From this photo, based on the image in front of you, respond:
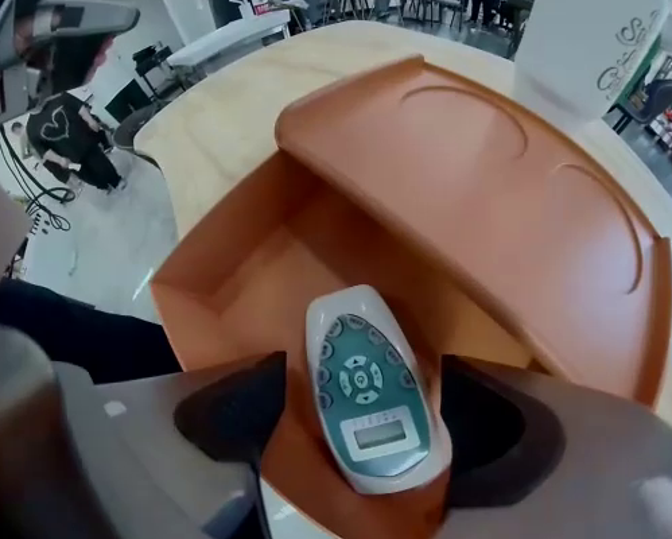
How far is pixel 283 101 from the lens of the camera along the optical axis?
237 millimetres

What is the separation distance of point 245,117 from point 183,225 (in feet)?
0.576

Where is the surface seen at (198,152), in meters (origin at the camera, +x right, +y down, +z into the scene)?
(-0.192, -0.154, 0.232)

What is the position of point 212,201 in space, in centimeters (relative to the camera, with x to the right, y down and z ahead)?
(-13.0, -6.8, 19.3)

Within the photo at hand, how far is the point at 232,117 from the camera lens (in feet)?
0.814

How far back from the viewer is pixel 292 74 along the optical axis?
10.59 inches

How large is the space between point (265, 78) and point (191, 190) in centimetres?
26.8

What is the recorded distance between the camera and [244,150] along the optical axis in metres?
0.212

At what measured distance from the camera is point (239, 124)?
0.774ft

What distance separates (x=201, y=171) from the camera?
21.5cm

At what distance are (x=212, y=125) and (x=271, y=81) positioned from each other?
0.132 metres

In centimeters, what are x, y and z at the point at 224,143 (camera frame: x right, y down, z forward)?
(-15.0, -16.0, 22.6)

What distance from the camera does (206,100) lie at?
30.1cm

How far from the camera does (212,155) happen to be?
8.75 inches

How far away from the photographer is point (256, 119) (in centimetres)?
23.2
